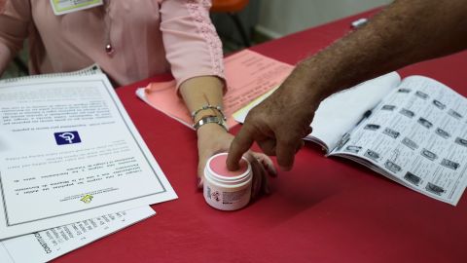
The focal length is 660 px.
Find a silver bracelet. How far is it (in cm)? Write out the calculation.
Pixel: (210, 122)
Endpoints: (193, 125), (225, 122)
Apparent size = √((225 − 193)² + (125 − 122)²) = 32 px
Physical size ≈ 5.3 cm
Depth = focal length × physical size ÷ apparent size = 660 × 5.3 ÷ 32 = 109.3 cm
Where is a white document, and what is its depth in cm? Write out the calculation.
Pixel: (341, 109)
Endpoints: (237, 121), (399, 82)
Apparent size = √((399 − 237)² + (121 − 82)²) = 167 px
Physical size ≈ 28.5 cm
Depth = focal length × physical size ÷ apparent size = 660 × 28.5 ÷ 167 = 112.6 cm
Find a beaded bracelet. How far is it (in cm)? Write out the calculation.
Pixel: (208, 107)
Endpoints: (192, 112), (222, 111)
Apparent size = √((222 − 192)² + (112 − 111)²) = 30 px
Physical size ≈ 5.0 cm
Depth = focal length × physical size ÷ apparent size = 660 × 5.0 ÷ 30 = 110.0 cm
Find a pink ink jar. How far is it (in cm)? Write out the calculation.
Pixel: (227, 183)
Endpoints: (216, 154), (235, 209)
Apparent size = √((235 − 216)² + (209 − 154)²) = 58 px
Physical size ≈ 8.3 cm
Depth = focal length × physical size ÷ apparent size = 660 × 8.3 ÷ 58 = 94.4 cm
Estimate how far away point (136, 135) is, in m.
1.062
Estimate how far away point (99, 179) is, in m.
0.954
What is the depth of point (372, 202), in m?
0.985
